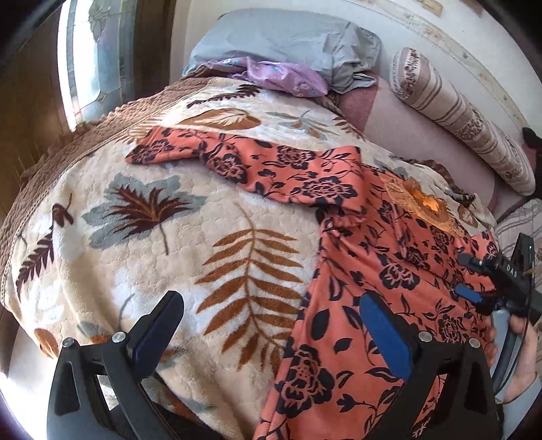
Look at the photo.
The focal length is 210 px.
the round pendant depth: not found
the purple cloth depth from viewpoint: 41 cm
the surface at (326, 166) camera range: 30 cm
leaf-patterned blanket pixel: (163, 243)
the surface at (288, 91) or the surface at (151, 364) farther away: the surface at (288, 91)
